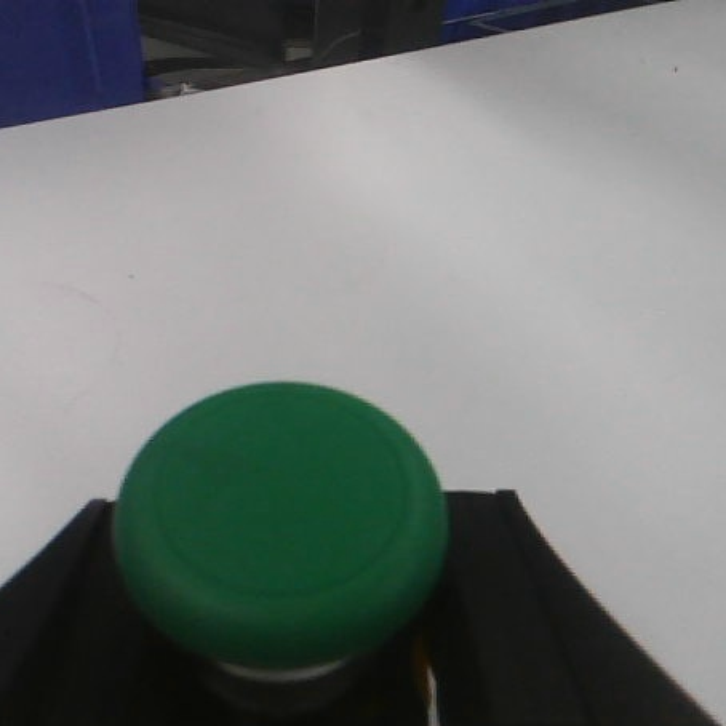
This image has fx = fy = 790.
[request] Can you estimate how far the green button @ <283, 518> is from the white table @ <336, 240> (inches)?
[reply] I'd say 7.2 in.
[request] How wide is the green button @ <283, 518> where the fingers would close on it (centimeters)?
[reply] Maybe 3.5 cm.
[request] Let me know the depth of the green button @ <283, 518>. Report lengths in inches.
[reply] 3.3 in.
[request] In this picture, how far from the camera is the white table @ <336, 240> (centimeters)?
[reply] It's 25.8 cm away.
